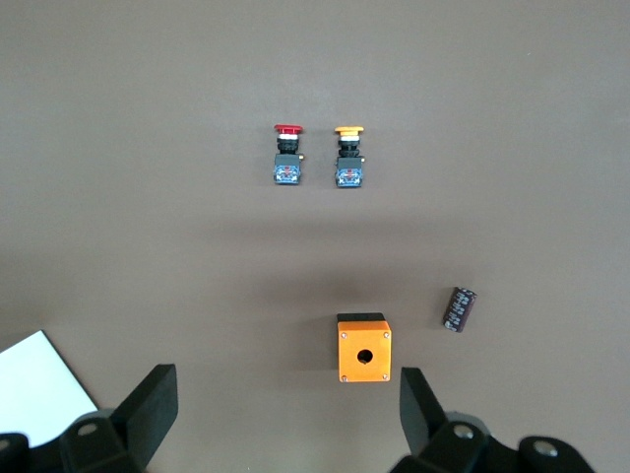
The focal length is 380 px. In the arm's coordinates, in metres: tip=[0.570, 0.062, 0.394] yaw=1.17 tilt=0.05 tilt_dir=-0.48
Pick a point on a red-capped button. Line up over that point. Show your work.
Red-capped button: at (283, 128)
Spot straight below the gripper: (308, 233)
Gap right in the image ≈ -0.030 m
Gap up in the image ≈ 0.145 m
Image right, in the arm's axes = (cos(yaw), sin(yaw)) = (cos(1.17), sin(1.17)) = (0.390, 0.921)
Image up, in the arm's axes = (-sin(yaw), cos(yaw)) = (-0.921, 0.390)
Move = gap right · image right + gap up · image up = -0.030 · (0.390, 0.921) + 0.145 · (-0.921, 0.390) = (-0.145, 0.029) m
Goal = tip + move = (0.570, 0.062) + (-0.145, 0.029) = (0.425, 0.091) m
Length of the move = √((-0.145)² + 0.029²) = 0.148 m
Lined up already (within 0.02 m)? 0.148 ≥ 0.02, so no
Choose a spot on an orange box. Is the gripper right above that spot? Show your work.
Orange box: at (364, 334)
Spot straight below the gripper: (308, 233)
Gap right in the image ≈ 0.076 m
Gap up in the image ≈ -0.134 m
Image right, in the arm's axes = (cos(yaw), sin(yaw)) = (cos(1.17), sin(1.17)) = (0.390, 0.921)
Image up, in the arm's axes = (-sin(yaw), cos(yaw)) = (-0.921, 0.390)
Move = gap right · image right + gap up · image up = 0.076 · (0.390, 0.921) + (-0.134) · (-0.921, 0.390) = (0.153, 0.018) m
Goal = tip + move = (0.570, 0.062) + (0.153, 0.018) = (0.723, 0.080) m
Length of the move = √(0.153² + 0.018²) = 0.154 m
Lined up (within 0.02 m)? 0.154 ≥ 0.02, so no
